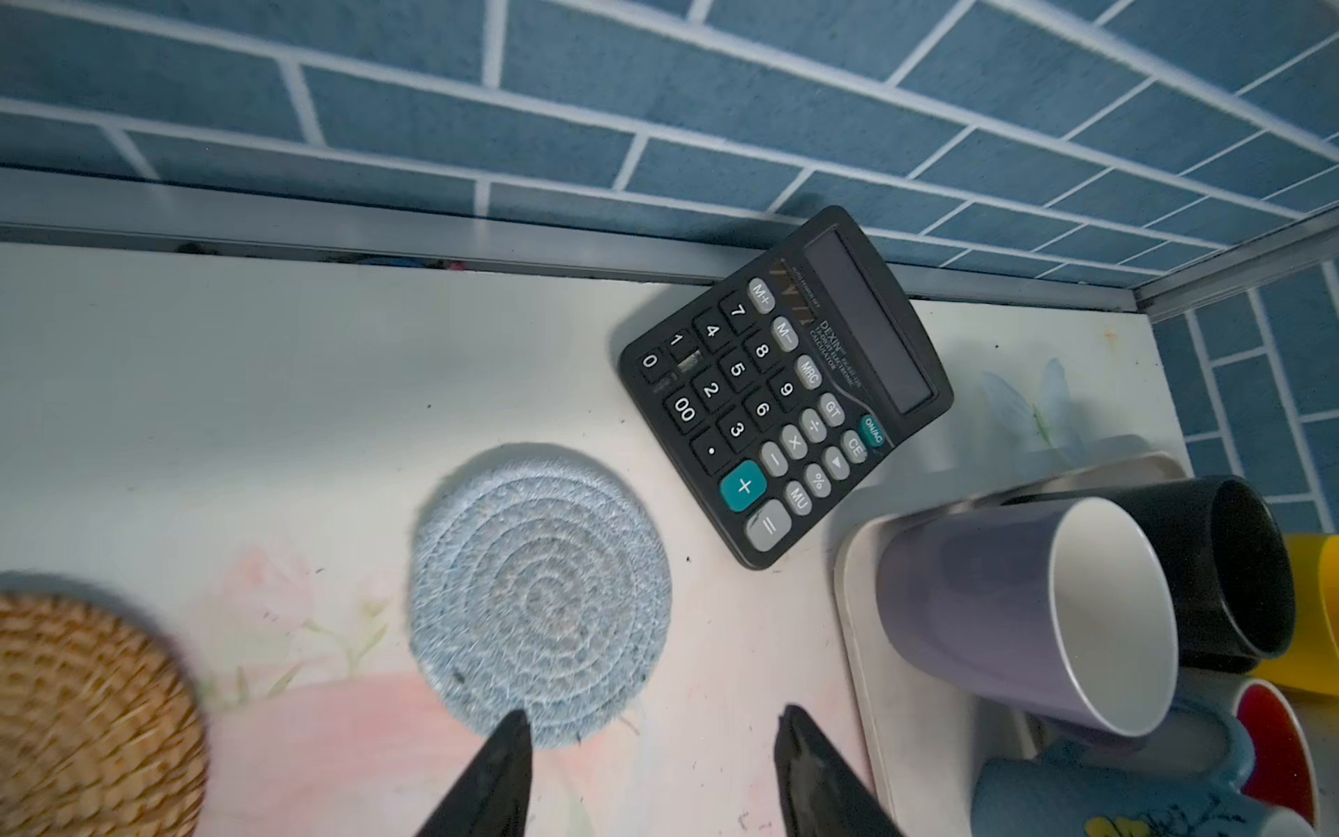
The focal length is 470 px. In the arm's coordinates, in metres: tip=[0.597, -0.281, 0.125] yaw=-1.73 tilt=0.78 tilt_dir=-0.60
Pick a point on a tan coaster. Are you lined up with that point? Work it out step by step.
Tan coaster: pixel (100, 716)
Going straight down, the gripper lands at: (543, 648)
Offset right in the picture ~ -0.131 m
Offset up in the picture ~ -0.011 m
Picture right, in the arm's axes = (cos(yaw), sin(yaw)) = (cos(-1.73), sin(-1.73)) = (-0.159, -0.987)
Picture up, in the arm's axes = (-sin(yaw), cos(yaw)) = (0.987, -0.159)
Move = offset right * picture right + offset up * picture up = -0.131 * (-0.159, -0.987) + (-0.011) * (0.987, -0.159) = (0.010, 0.131) m
Target = tip + move = (0.597, -0.281) + (0.010, 0.131) = (0.607, -0.150) m
Distance to move = sqrt(0.010**2 + 0.131**2) = 0.131 m
Lined up (within 0.02 m)? 0.131 >= 0.02, so no
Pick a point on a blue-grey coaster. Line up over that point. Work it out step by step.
Blue-grey coaster: pixel (541, 568)
Going straight down, the gripper lands at: (543, 648)
Offset right in the picture ~ -0.002 m
Offset up in the picture ~ 0.029 m
Picture right, in the arm's axes = (cos(yaw), sin(yaw)) = (cos(-1.73), sin(-1.73)) = (-0.159, -0.987)
Picture up, in the arm's axes = (-sin(yaw), cos(yaw)) = (0.987, -0.159)
Move = offset right * picture right + offset up * picture up = -0.002 * (-0.159, -0.987) + 0.029 * (0.987, -0.159) = (0.029, -0.003) m
Target = tip + move = (0.597, -0.281) + (0.029, -0.003) = (0.626, -0.284) m
Distance to move = sqrt(0.029**2 + (-0.003)**2) = 0.029 m
Lined up before moving (within 0.02 m)? 0.029 >= 0.02, so no
